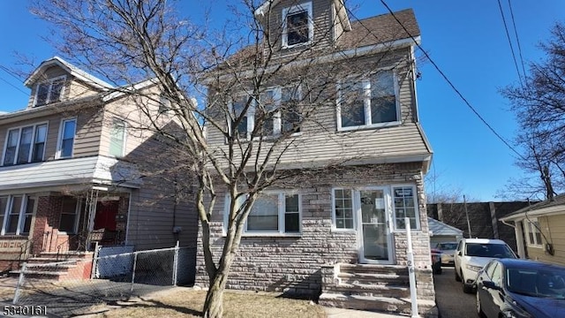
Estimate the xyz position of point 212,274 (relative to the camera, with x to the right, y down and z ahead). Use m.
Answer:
(-1.47, 2.42, 7.02)

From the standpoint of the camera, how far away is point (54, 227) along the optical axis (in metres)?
13.3

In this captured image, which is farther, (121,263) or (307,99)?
(121,263)

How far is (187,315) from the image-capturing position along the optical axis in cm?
702

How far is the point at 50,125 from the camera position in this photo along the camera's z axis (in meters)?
14.6

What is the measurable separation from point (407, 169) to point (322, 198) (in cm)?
252

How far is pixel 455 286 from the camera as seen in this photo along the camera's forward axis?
11.5 m

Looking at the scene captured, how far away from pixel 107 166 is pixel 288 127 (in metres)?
8.07

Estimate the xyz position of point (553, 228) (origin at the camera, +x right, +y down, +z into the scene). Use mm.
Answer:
(10024, 2559, 12352)

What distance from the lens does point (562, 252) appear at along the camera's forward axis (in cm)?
1156

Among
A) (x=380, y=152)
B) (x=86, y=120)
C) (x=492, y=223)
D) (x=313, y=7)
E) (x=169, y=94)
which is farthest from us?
(x=492, y=223)

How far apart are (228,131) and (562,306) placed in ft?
21.8

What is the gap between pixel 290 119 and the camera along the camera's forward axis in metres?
8.46

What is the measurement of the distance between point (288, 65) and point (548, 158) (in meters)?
12.1

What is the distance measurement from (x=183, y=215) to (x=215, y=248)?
6.40 meters

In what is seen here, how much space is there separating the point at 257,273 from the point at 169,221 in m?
7.08

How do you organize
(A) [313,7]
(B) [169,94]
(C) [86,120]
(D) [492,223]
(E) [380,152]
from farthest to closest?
1. (D) [492,223]
2. (C) [86,120]
3. (A) [313,7]
4. (E) [380,152]
5. (B) [169,94]

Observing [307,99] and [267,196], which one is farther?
[267,196]

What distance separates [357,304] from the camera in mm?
7918

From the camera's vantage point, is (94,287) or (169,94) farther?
(94,287)

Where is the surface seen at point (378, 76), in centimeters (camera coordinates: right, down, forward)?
(273, -236, 955)

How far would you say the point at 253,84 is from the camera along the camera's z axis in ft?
23.6

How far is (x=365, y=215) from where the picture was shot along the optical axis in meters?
9.55
